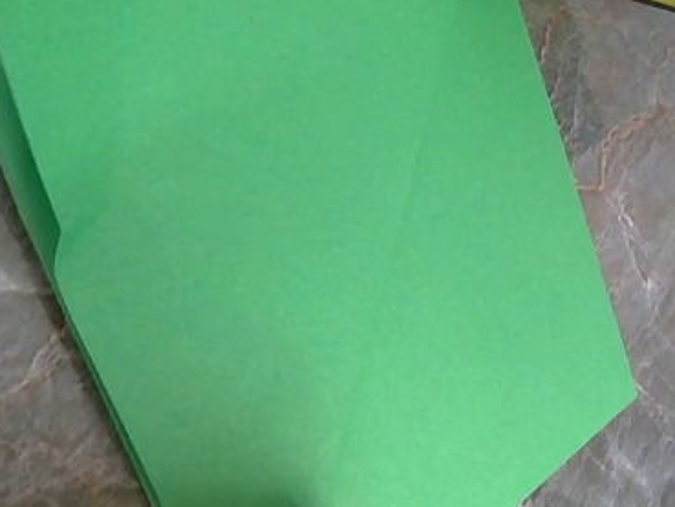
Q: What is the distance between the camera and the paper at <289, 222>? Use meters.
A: 0.095 m
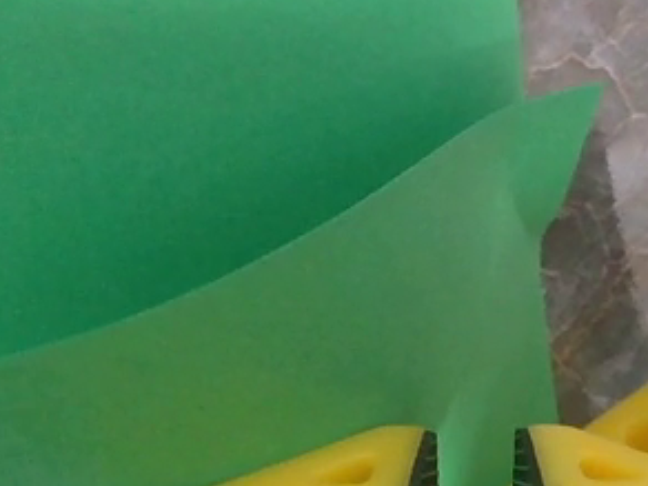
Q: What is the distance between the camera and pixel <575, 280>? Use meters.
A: 0.126 m
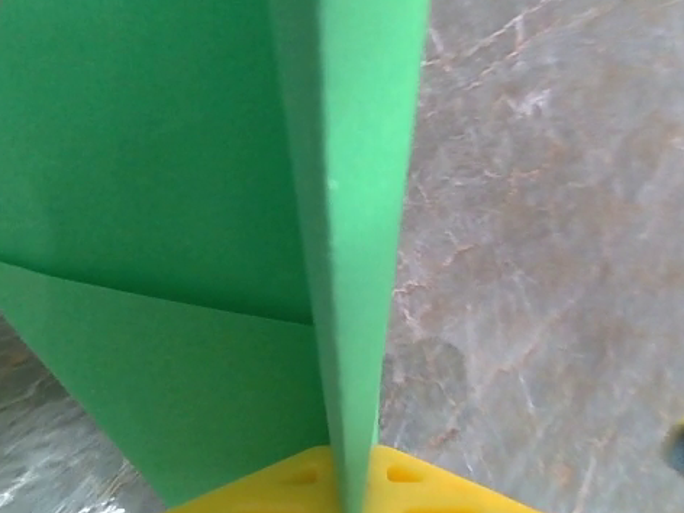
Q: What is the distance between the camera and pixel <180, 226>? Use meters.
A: 0.088 m
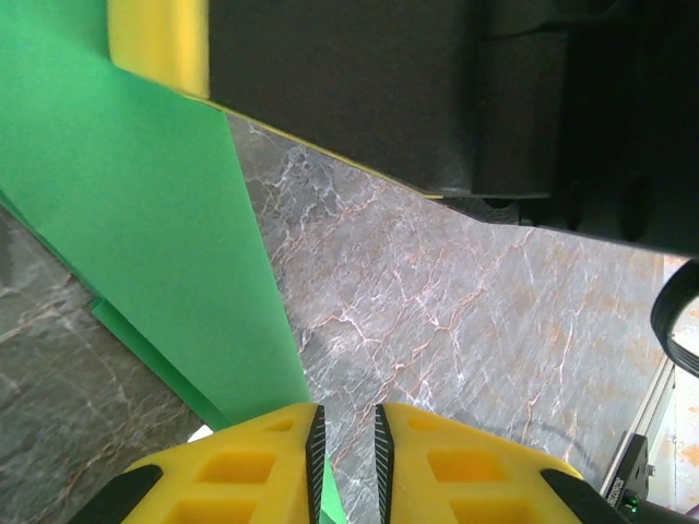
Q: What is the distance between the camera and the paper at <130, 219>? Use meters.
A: 0.083 m
